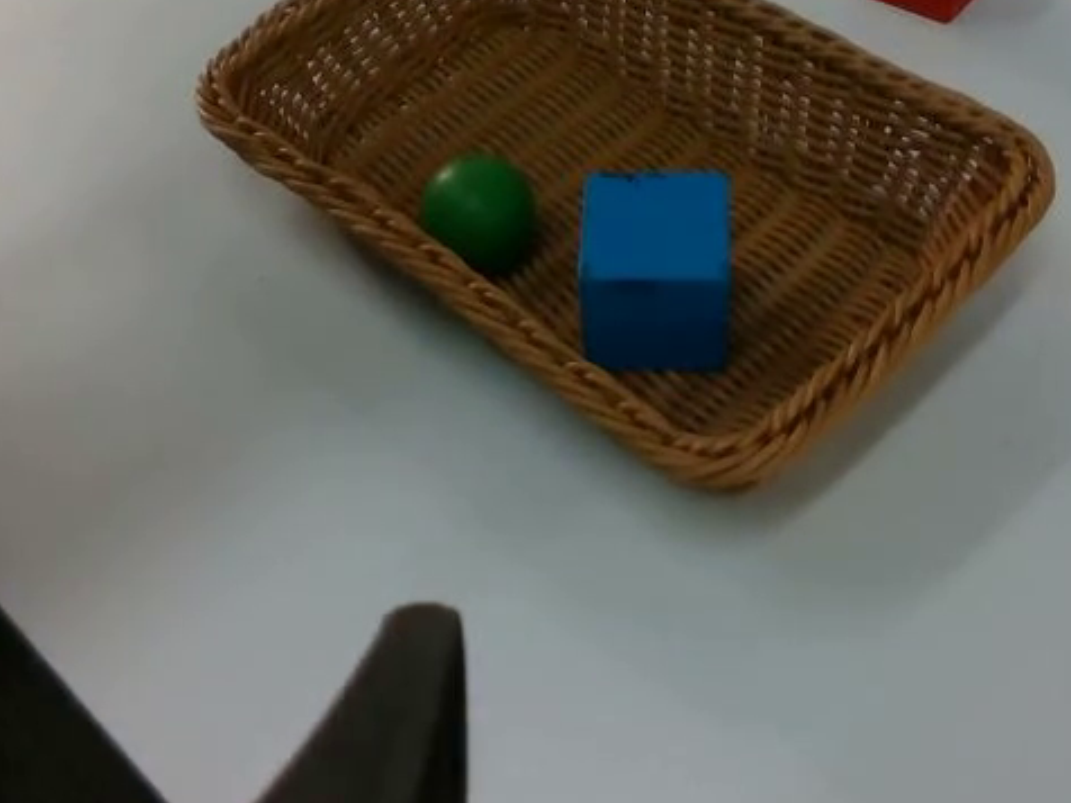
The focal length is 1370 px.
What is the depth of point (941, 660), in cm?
42.2
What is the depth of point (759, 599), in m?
0.438
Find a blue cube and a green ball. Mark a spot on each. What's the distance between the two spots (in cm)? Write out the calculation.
Blue cube: pixel (655, 228), depth ≈ 46.1 cm
Green ball: pixel (475, 205), depth ≈ 50.2 cm
Difference across the image ≈ 6.3 cm
Depth difference = 50.2 − 46.1 = 4.1 cm
Total distance = √(difference across the image² + depth difference²) = √(6.3² + 4.1²) = 7.5 cm
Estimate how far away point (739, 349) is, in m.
0.490
